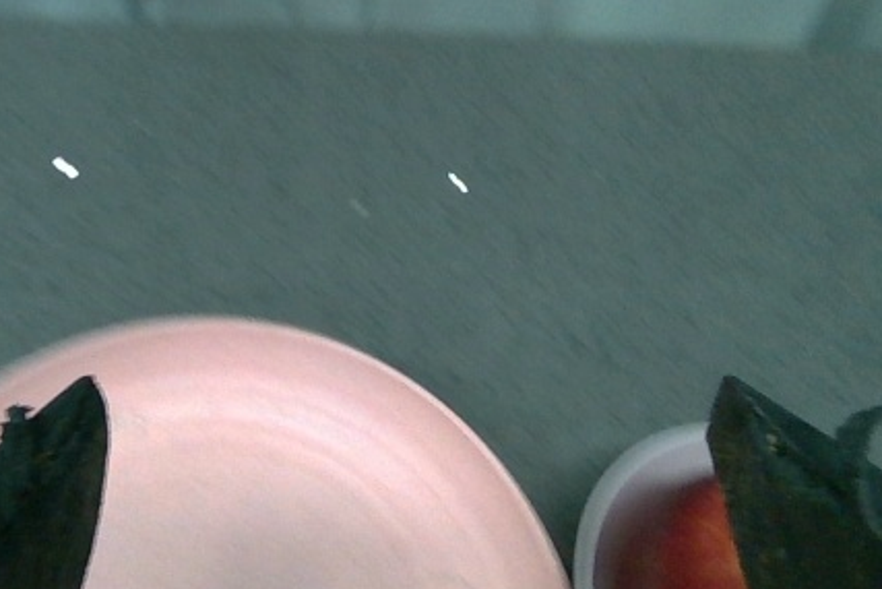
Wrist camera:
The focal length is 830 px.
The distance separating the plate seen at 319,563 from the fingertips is 0.190 m.
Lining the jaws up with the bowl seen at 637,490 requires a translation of 0.090 m to the right and 0.127 m down.
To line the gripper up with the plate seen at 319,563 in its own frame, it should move 0.011 m to the left and 0.157 m down.
